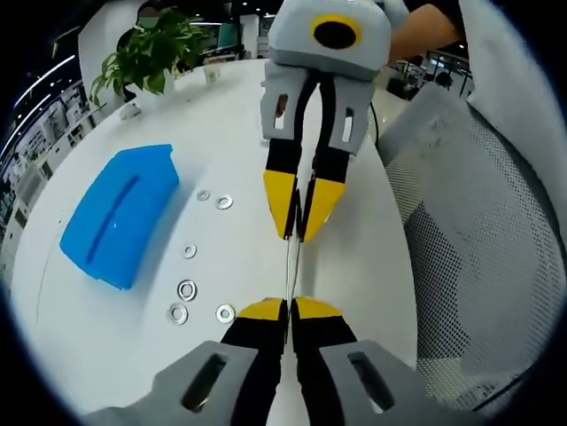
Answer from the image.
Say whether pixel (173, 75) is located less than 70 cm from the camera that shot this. Yep.
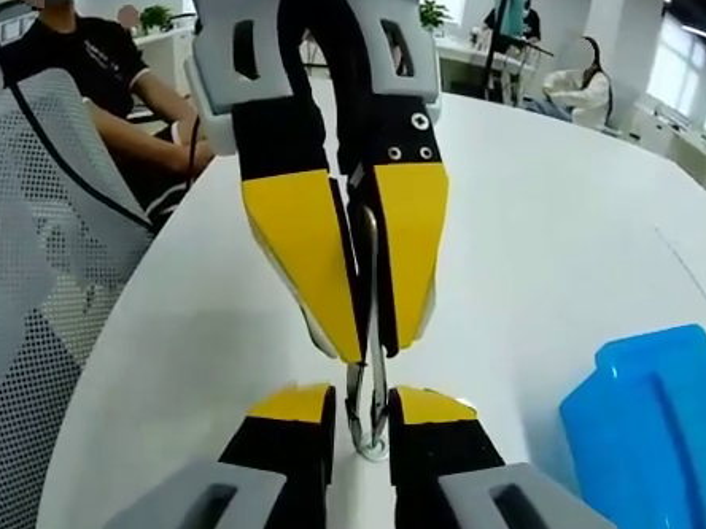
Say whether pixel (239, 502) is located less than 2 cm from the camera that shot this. Nope.
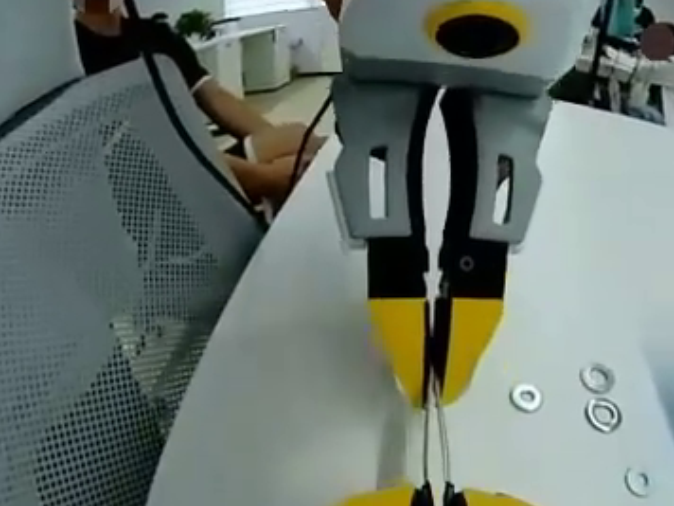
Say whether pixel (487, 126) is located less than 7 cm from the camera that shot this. Nope.
